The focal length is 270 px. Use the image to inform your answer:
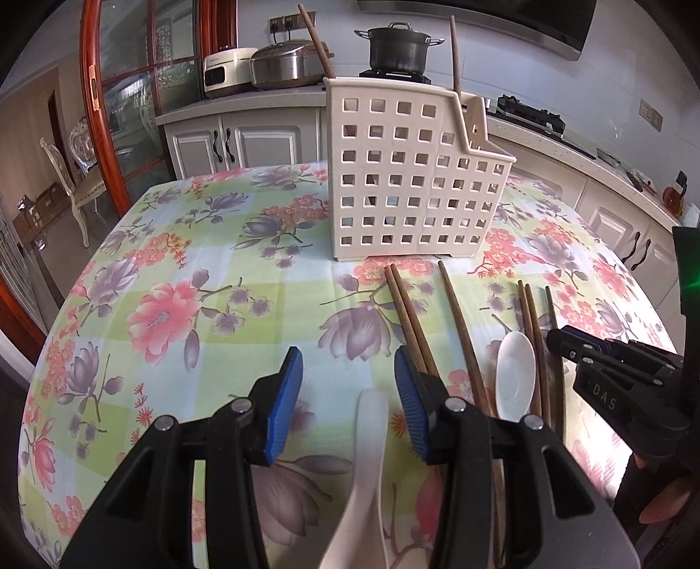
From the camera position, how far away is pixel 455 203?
7.85 inches

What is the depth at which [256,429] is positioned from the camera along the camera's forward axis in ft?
0.217

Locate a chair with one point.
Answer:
[88, 190]

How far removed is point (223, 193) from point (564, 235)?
498 millimetres

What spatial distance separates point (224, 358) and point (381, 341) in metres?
0.108

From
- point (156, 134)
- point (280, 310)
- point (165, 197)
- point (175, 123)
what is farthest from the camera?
point (156, 134)

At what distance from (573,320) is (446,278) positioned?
14.2 cm

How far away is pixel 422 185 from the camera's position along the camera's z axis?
0.183 m

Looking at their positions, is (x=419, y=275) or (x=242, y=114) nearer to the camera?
(x=419, y=275)

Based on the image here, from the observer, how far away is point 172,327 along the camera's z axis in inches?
7.02

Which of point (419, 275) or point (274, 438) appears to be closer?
point (274, 438)

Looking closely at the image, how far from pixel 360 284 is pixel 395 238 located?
0.048 m

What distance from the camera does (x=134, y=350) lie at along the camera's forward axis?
0.160 meters

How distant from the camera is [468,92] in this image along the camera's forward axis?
82.6 centimetres

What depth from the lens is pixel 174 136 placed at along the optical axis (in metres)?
0.812

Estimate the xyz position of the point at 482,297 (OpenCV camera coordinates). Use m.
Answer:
(0.113, 0.008, 0.210)

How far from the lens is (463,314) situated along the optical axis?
19.7 cm

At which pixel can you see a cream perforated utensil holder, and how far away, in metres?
[411, 175], 0.177 metres

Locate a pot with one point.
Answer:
[398,46]

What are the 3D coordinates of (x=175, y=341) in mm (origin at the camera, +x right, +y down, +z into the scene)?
(-130, 40, 170)
